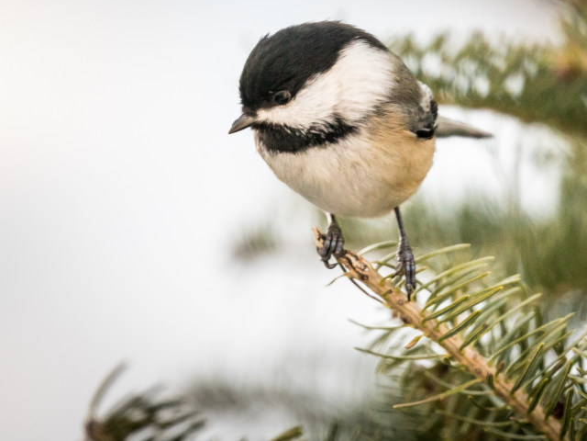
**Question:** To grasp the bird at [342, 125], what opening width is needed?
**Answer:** 50 millimetres

